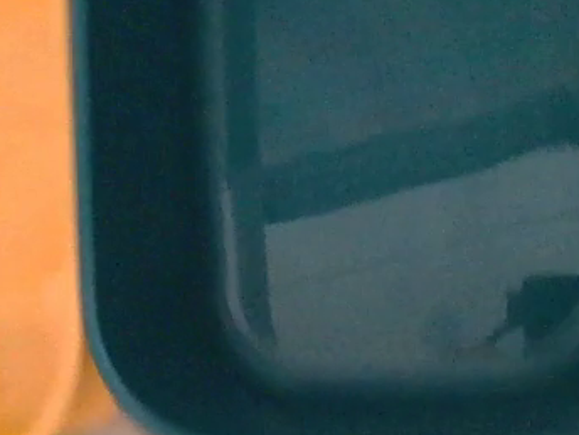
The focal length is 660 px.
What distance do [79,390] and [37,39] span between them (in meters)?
0.17

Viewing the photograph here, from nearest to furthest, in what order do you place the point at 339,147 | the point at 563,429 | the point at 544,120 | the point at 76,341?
the point at 563,429
the point at 76,341
the point at 544,120
the point at 339,147

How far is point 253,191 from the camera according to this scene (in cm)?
24.6

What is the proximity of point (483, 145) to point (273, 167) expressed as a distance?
7.5 cm

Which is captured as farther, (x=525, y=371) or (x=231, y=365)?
(x=231, y=365)

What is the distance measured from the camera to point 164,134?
233 millimetres

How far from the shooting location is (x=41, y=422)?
0.20 m

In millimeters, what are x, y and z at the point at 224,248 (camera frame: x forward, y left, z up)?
(245, 24, -12)

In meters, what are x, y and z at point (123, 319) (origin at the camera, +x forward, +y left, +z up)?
(0.198, 0.050, -0.031)

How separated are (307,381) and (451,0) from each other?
14.1 centimetres

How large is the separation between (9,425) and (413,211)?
7.25 inches

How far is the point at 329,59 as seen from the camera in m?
0.24

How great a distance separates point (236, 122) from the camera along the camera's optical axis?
252 mm

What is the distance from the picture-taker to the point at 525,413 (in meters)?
0.17

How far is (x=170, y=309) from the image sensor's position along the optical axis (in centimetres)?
22.0

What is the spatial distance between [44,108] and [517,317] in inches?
8.23

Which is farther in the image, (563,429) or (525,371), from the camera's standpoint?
(525,371)

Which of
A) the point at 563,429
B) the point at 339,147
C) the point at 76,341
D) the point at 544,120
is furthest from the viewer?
the point at 339,147

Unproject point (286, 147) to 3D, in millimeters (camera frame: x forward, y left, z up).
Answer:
(245, 1, 25)

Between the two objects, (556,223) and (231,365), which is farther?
(231,365)

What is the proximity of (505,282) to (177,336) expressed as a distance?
10.9 cm

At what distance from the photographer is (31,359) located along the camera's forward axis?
27.5 centimetres

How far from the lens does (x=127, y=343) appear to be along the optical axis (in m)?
0.20
